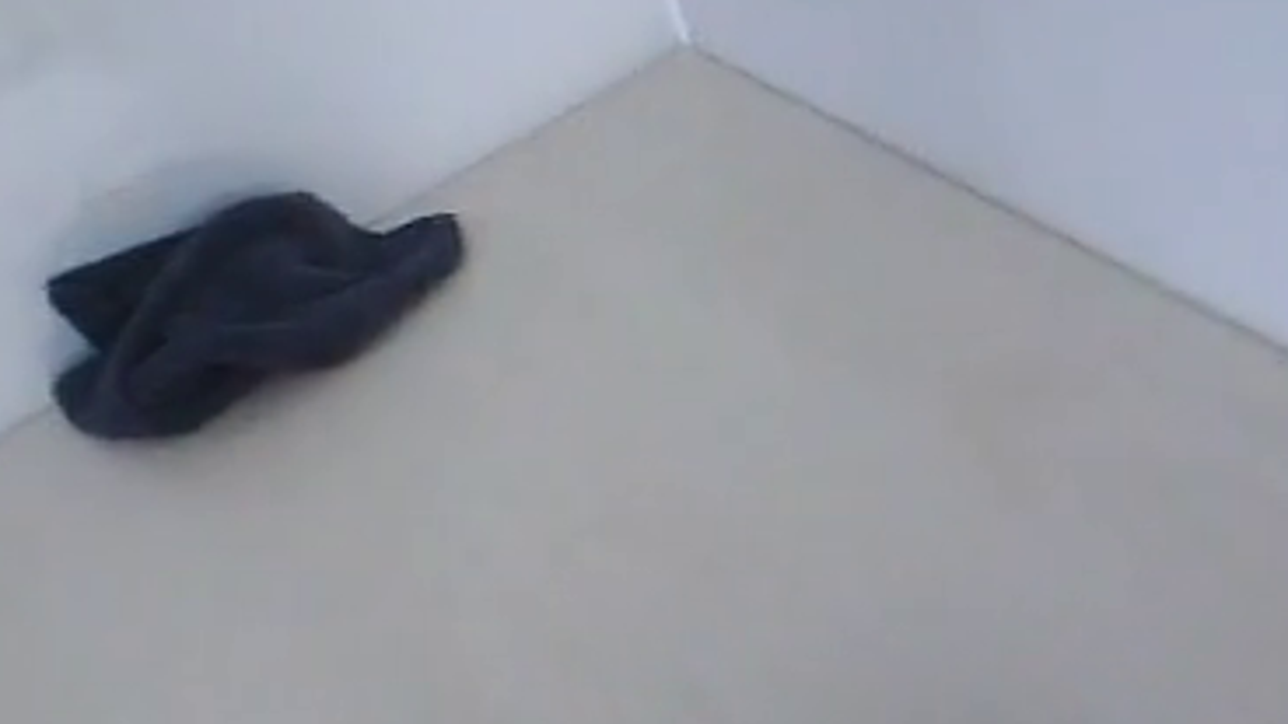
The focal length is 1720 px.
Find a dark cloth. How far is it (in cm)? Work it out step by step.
Pixel: (243, 309)
Endpoints: (53, 382), (454, 216)
Apparent size = √((454 − 53)² + (382 − 216)²) = 434 px
Real size ≈ 21.4 cm
Distance from the camera = focal length × real size ÷ apparent size = 1720 × 21.4 ÷ 434 = 84.8 cm
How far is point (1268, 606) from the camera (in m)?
0.500
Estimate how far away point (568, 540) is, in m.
0.645
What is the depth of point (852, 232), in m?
0.740
